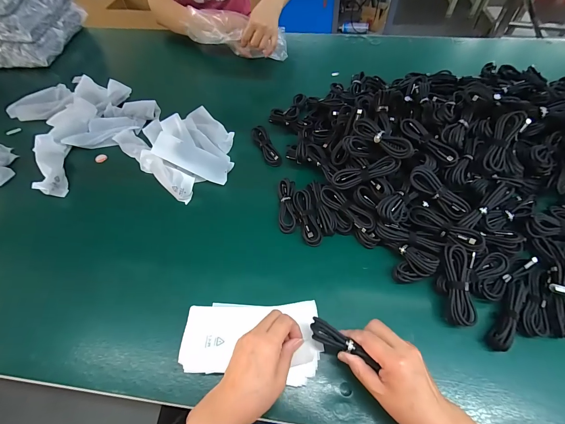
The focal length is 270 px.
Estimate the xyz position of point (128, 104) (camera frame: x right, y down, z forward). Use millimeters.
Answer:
(-375, -261, 669)

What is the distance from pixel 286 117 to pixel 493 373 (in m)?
0.576

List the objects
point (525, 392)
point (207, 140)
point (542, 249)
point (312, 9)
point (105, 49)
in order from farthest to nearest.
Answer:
point (312, 9) > point (105, 49) > point (207, 140) > point (542, 249) > point (525, 392)

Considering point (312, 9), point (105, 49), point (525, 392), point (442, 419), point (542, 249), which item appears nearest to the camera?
point (442, 419)

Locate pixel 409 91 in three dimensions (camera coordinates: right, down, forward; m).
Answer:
(0.268, -0.253, 0.580)

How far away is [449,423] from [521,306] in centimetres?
21.9

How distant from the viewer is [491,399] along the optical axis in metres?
0.350

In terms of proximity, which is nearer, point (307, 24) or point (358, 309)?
point (358, 309)

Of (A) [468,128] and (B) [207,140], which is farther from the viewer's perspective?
(B) [207,140]

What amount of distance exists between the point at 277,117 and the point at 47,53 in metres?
0.756

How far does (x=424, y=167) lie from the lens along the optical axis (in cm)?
43.8

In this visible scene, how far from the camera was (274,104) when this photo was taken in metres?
0.940

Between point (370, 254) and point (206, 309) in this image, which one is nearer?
point (206, 309)

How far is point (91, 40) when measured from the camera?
98.7 centimetres

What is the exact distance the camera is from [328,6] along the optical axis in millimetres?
2054

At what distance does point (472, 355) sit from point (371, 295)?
0.150 meters

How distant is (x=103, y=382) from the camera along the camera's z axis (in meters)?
0.376

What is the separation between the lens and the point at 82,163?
613 mm

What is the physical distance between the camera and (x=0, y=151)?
60.3 centimetres

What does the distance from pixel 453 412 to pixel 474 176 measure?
361mm

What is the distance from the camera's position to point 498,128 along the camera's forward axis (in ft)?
1.529

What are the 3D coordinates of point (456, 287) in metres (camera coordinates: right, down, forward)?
(0.253, 0.109, 0.400)

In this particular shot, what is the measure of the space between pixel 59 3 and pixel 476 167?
123.5cm
